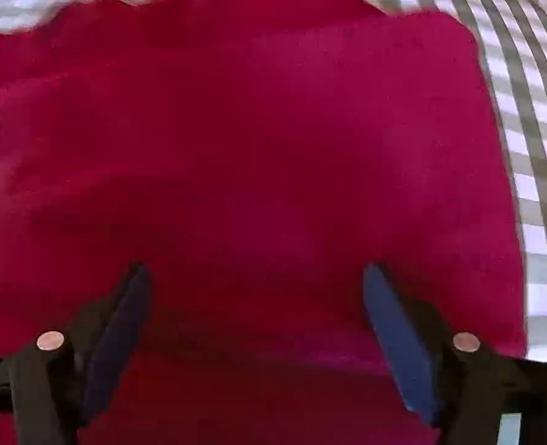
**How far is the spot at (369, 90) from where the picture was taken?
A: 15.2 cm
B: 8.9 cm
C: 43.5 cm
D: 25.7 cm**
A

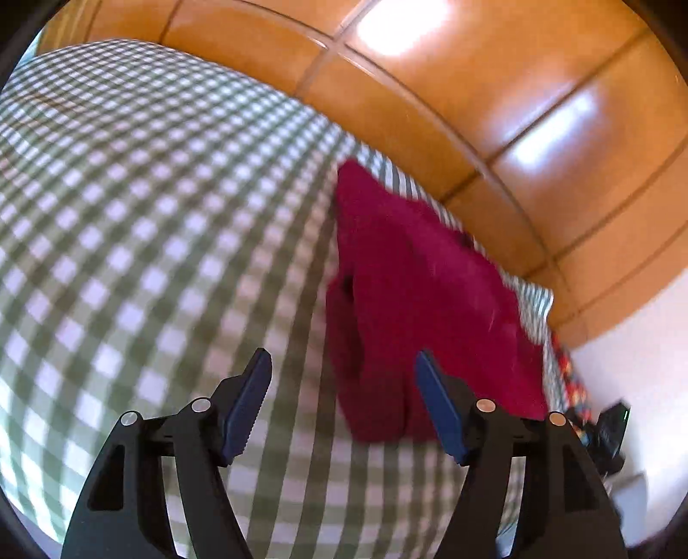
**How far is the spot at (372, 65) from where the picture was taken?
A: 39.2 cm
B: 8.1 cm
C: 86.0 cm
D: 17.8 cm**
A

